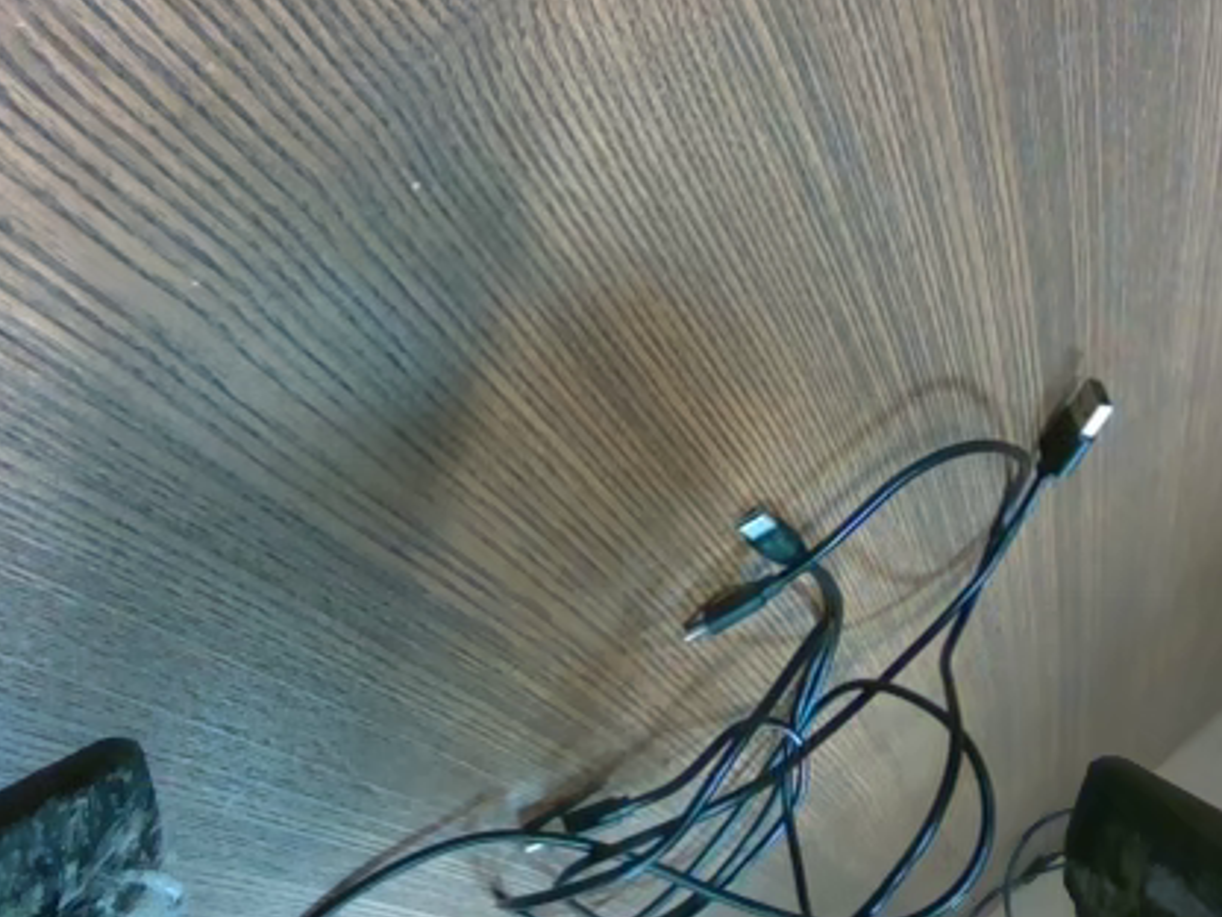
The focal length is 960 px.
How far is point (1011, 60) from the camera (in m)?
0.185
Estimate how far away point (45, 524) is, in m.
0.136
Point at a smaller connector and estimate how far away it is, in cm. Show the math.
Position in the image: (1082, 415)
Endpoints: (1040, 474), (1103, 385)
Apparent size = √((1103 − 1040)² + (474 − 385)²) = 109 px
Physical size ≈ 3.3 cm
Distance from the camera = focal length × physical size / apparent size = 960 × 3.3 / 109 = 29.1 cm
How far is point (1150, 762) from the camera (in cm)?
78.2
